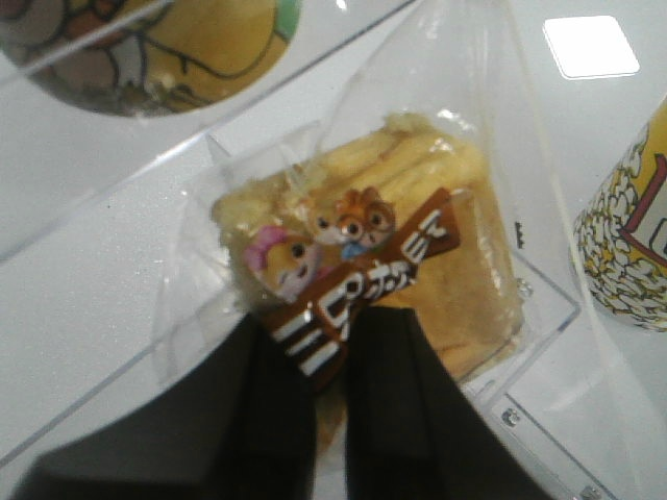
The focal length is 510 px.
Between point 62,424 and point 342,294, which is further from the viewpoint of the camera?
point 62,424

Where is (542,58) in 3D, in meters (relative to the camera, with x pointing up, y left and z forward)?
(0.125, -0.154, 0.382)

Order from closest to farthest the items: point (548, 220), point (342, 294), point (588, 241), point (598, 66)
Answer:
1. point (342, 294)
2. point (588, 241)
3. point (548, 220)
4. point (598, 66)

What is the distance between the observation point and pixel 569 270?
29.9 centimetres

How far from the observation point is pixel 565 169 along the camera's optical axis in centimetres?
33.2

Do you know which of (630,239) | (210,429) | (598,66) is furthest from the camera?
(598,66)

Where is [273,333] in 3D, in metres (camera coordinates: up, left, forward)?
(-0.021, 0.012, 0.099)

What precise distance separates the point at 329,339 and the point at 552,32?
1.249ft

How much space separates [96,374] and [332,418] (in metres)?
0.202

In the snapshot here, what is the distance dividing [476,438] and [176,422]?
0.142 feet

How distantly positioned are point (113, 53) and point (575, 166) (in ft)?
0.987

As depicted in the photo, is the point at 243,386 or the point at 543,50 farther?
the point at 543,50

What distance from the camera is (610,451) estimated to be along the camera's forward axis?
0.829ft

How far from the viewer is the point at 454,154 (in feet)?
0.405

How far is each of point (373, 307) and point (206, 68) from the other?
6.7cm

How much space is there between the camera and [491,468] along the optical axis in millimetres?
69

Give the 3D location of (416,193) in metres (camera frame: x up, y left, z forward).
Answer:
(0.008, -0.018, 0.114)

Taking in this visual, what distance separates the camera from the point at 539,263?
0.302 metres

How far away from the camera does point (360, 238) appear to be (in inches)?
4.16

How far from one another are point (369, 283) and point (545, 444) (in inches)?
7.87

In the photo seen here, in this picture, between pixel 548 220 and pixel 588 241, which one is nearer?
pixel 588 241

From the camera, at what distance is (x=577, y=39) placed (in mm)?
391

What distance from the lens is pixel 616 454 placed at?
25.2 centimetres
